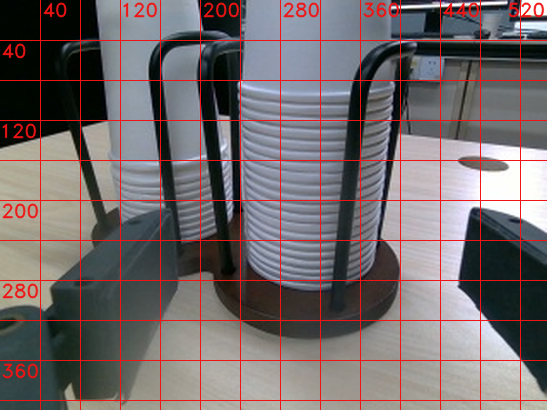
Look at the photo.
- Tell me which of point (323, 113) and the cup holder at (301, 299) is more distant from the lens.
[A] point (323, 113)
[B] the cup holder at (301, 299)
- [B]
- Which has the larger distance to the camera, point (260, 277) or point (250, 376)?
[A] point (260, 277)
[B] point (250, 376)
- [A]
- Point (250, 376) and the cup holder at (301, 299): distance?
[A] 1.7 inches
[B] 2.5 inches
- [A]
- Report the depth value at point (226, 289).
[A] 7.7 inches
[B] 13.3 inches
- [A]
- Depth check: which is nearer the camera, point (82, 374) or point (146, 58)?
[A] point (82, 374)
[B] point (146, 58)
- [A]
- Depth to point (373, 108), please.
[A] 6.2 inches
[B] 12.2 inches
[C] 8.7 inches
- [A]
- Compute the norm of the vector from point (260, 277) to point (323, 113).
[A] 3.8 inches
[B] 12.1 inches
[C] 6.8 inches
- [A]
